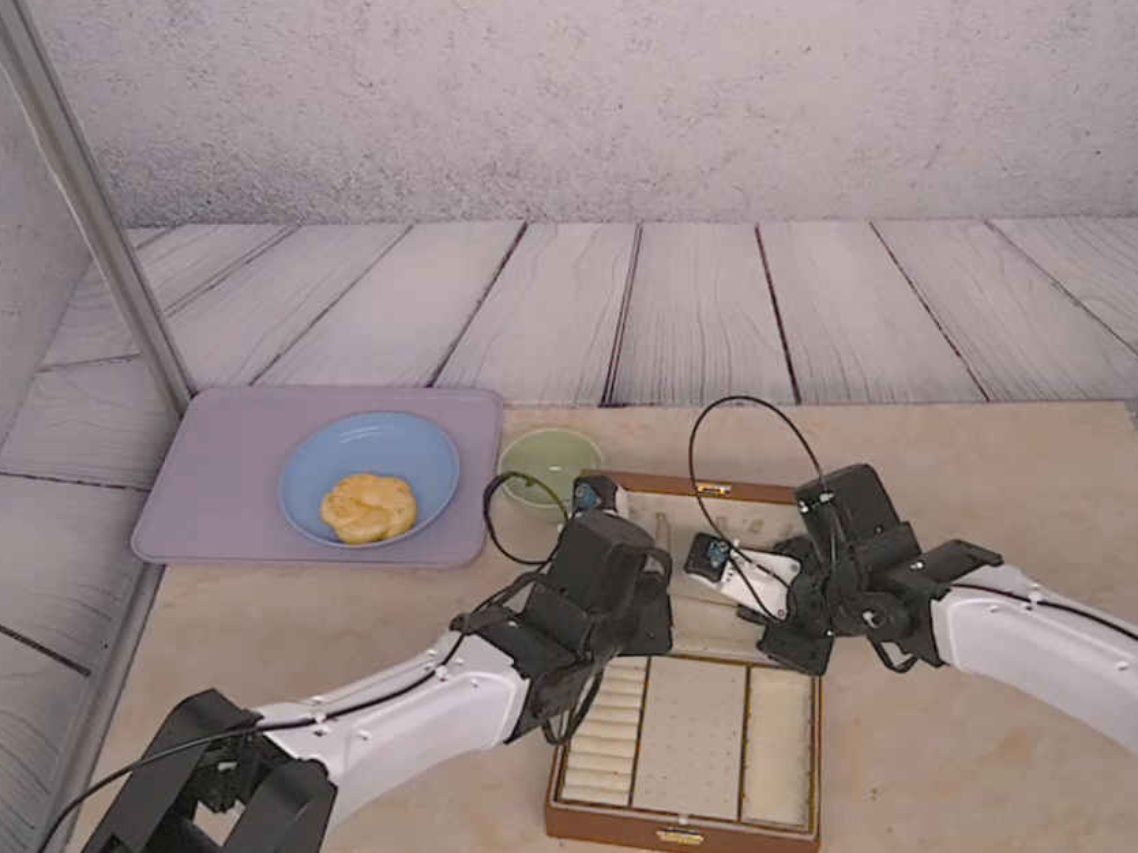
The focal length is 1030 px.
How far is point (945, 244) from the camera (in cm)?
109.5
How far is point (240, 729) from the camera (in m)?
0.49
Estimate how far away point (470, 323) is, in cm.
117.5
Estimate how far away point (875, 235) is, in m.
1.09
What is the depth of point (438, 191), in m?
1.05
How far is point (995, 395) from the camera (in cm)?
126.3
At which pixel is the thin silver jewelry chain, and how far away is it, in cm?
(413, 835), 90.3 cm
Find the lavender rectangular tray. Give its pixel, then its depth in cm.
(240, 440), 120.5 cm
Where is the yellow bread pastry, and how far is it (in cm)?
(364, 507), 109.6 cm
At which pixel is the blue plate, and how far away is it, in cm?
(360, 440), 119.0 cm
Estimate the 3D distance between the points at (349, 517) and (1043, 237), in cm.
79.2
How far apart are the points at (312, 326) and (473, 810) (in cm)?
58.3
